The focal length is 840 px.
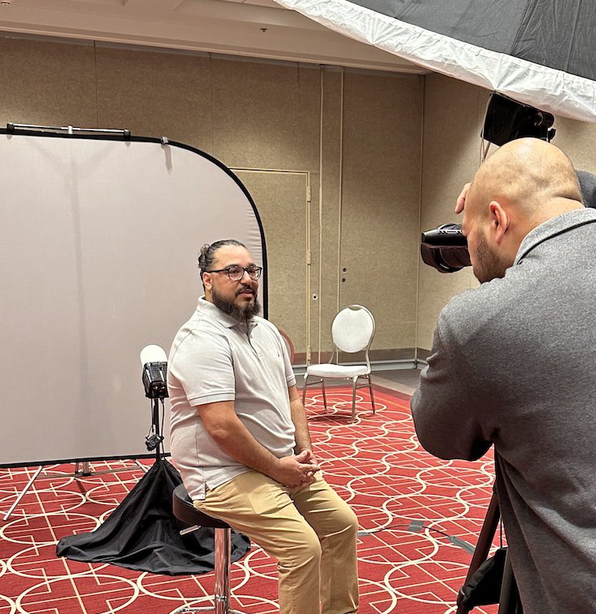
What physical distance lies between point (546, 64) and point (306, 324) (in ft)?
27.7

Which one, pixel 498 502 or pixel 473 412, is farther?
pixel 498 502

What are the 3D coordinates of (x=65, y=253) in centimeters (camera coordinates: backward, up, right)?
(-430, 26, -115)

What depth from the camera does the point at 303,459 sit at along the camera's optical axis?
2835 mm

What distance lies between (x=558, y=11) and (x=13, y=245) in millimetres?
3481

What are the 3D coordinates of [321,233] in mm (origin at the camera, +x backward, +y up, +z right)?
(-9582, 817, 268)

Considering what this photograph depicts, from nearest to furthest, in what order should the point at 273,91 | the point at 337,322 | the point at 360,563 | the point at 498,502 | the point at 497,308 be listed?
the point at 497,308
the point at 498,502
the point at 360,563
the point at 337,322
the point at 273,91

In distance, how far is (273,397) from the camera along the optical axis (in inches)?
114

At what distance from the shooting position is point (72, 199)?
4.29 meters

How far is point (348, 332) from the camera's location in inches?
304

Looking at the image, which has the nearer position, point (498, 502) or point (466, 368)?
point (466, 368)

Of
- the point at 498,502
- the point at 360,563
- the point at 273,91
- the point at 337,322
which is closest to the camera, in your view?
the point at 498,502

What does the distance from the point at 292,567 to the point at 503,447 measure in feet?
5.26

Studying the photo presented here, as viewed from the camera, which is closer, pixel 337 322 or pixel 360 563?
pixel 360 563

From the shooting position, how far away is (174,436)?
2896 millimetres

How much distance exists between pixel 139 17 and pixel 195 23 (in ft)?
1.66

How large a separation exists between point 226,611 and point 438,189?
7.34 m

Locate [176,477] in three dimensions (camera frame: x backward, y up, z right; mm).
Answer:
(-4188, -844, -598)

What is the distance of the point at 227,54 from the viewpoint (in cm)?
904

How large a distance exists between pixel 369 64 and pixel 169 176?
5548mm

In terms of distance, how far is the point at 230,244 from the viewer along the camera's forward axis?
3.06 m

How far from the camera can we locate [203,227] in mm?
4446

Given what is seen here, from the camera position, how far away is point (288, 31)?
8555mm
